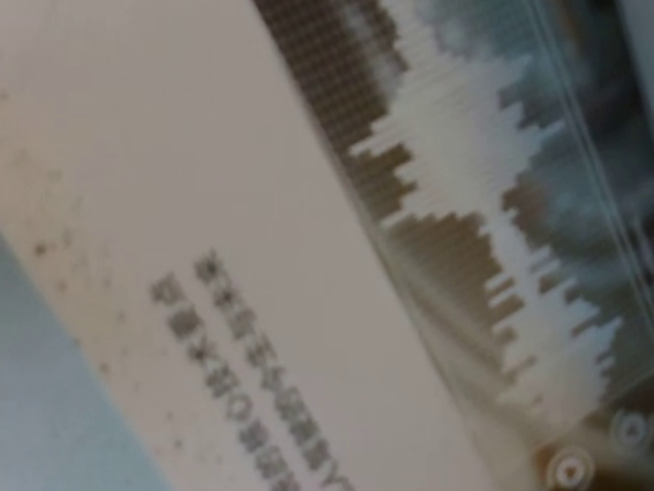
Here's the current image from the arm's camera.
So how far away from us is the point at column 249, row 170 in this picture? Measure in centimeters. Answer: 8.9 centimeters.
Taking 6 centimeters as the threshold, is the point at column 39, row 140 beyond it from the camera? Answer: Yes.
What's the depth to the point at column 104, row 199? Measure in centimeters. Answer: 8.5 centimeters.
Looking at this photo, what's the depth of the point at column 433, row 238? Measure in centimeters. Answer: 9.6 centimeters.
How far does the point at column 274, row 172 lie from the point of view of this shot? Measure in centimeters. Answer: 9.0 centimeters.
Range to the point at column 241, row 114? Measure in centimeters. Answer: 8.8 centimeters.
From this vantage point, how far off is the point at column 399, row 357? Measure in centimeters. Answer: 9.7 centimeters.
